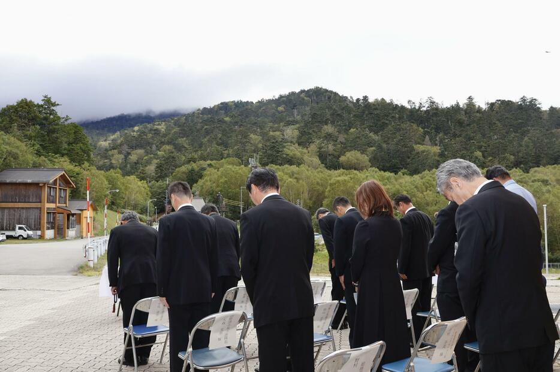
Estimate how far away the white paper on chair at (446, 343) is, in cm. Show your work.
Edges: (464, 317), (432, 363)
Actual span ~ 42.7 cm
Span in the image = sqrt((464 - 432)**2 + (363 - 317)**2) = 56 px
Focal length ~ 460 px
Depth = focal length * actual span / span in the image = 460 * 42.7 / 56 = 350.8 cm
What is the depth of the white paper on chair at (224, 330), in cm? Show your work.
Edges: (225, 312), (225, 347)
Actual span ~ 29.6 cm
Span in the image = 347 - 312 = 35 px
Depth = focal length * actual span / span in the image = 460 * 29.6 / 35 = 389.0 cm
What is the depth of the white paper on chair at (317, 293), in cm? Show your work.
Edges: (317, 280), (317, 303)
Actual span ~ 31.1 cm
Span in the image = 303 - 280 = 23 px
Depth = focal length * actual span / span in the image = 460 * 31.1 / 23 = 622.0 cm
